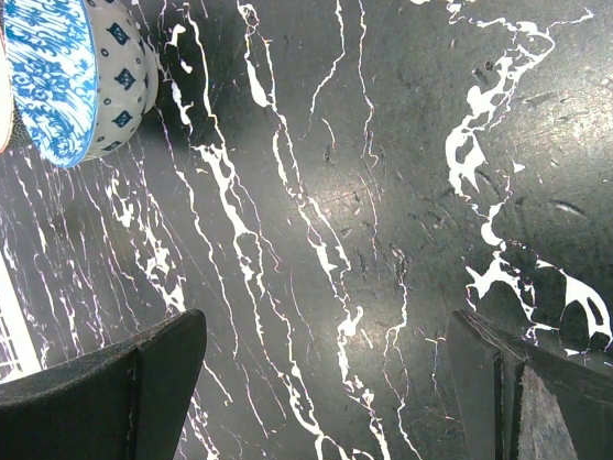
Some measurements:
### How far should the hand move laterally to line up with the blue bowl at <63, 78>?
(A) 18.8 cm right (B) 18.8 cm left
(B) 18.8 cm left

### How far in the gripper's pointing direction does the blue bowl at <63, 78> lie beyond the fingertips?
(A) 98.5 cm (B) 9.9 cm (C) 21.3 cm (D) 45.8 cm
(C) 21.3 cm

